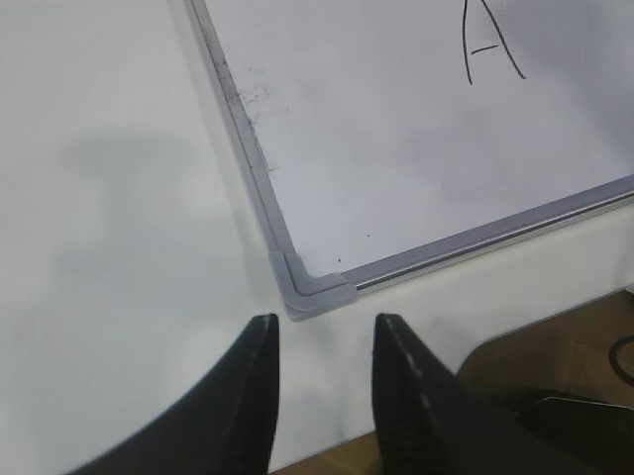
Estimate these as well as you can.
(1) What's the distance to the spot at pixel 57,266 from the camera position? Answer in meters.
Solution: 0.347 m or so.
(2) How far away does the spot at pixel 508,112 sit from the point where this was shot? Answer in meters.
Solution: About 0.388 m from the camera.
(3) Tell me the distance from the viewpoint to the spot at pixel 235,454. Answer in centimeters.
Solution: It's 6.8 cm away.
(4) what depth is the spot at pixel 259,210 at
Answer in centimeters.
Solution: 35.9 cm from the camera.
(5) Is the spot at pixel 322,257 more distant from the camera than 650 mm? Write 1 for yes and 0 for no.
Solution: 0
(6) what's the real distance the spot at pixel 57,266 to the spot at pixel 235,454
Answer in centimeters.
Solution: About 32.8 cm apart.
